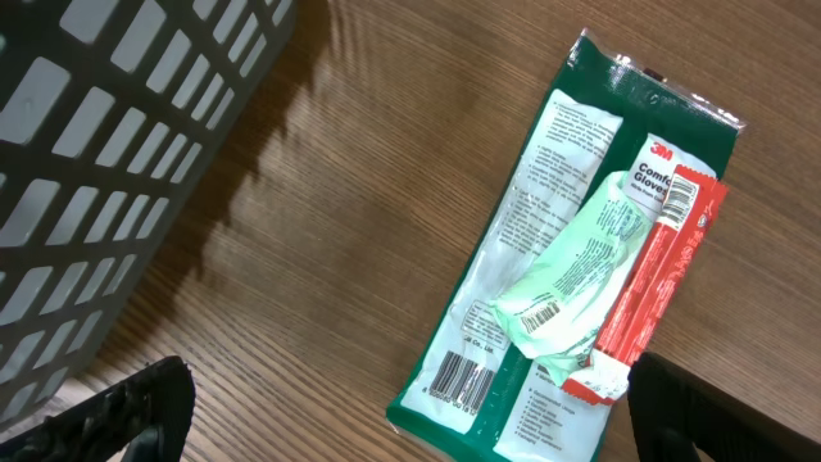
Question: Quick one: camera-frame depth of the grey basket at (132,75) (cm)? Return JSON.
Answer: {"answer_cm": 16.8}

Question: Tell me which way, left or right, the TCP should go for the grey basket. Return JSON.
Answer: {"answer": "left"}

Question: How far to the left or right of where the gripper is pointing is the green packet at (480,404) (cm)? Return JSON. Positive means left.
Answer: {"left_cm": -4.4}

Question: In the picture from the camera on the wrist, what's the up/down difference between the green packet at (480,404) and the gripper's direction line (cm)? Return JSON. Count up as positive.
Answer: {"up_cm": -14.7}

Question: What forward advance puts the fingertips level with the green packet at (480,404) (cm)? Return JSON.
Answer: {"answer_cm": 12.2}

